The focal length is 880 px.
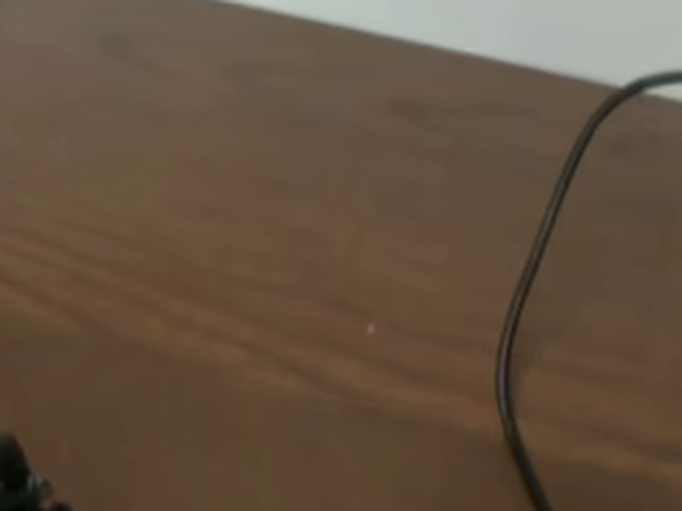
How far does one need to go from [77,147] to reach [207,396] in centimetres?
18.8

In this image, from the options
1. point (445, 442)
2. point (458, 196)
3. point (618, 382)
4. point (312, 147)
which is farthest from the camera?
point (312, 147)

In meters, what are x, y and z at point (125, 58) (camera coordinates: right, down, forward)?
(-0.129, -0.121, 0.549)

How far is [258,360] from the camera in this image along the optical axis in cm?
34.5

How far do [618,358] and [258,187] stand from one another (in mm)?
193

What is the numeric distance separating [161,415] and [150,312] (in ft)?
0.183

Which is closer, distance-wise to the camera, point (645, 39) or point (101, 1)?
point (645, 39)

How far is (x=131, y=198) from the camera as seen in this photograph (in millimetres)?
428

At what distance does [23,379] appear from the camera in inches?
13.17

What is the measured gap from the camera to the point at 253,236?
409mm

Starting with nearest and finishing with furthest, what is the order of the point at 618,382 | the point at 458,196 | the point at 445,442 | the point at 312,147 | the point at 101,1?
1. the point at 445,442
2. the point at 618,382
3. the point at 458,196
4. the point at 312,147
5. the point at 101,1

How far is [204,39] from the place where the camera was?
58.0 centimetres

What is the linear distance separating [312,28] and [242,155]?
177 millimetres

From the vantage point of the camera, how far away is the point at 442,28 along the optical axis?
595 mm

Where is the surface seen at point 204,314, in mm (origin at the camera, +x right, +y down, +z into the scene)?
(-53, 23, 366)

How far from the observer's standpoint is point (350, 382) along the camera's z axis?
33.9cm

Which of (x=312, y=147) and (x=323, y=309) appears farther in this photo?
(x=312, y=147)

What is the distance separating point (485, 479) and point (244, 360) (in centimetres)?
10.2

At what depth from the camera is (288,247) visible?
405mm

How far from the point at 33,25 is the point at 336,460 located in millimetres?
394

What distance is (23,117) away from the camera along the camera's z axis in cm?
48.3

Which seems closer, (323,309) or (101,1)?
(323,309)

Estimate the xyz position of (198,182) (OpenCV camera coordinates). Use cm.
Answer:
(-6.8, -3.6, 44.2)
